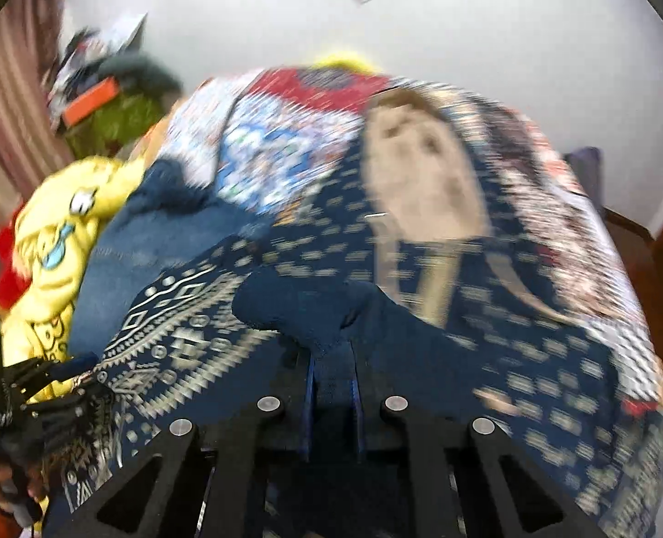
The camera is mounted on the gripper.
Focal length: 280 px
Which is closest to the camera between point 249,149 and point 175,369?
point 175,369

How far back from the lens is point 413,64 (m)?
0.90

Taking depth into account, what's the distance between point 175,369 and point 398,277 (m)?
0.17

